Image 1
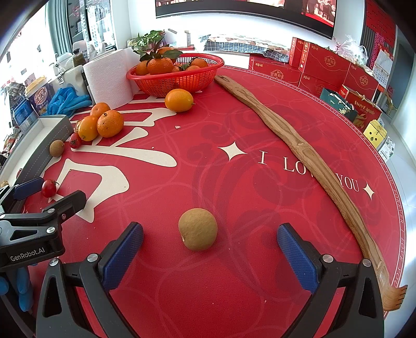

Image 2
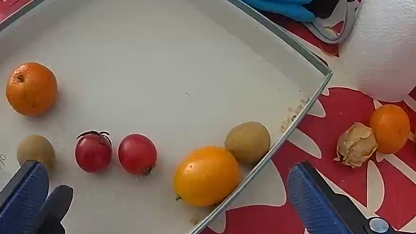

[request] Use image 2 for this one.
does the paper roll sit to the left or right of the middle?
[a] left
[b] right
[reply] b
